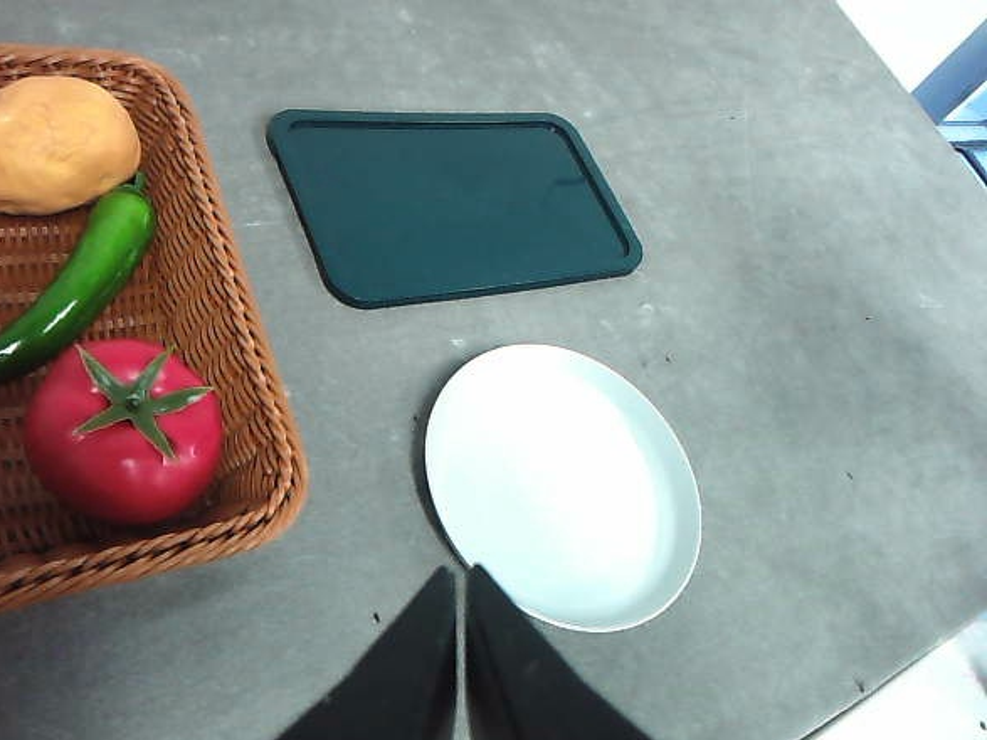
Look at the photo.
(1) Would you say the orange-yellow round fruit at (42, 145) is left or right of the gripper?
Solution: left
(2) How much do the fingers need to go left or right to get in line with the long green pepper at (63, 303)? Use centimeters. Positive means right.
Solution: -19.5
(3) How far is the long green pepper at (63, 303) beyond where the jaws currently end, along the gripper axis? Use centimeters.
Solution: 26.1
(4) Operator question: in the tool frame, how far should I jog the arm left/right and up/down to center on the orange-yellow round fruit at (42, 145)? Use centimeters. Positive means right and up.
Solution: -20.6, 5.8
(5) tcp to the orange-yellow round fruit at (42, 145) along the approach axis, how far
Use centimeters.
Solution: 29.1
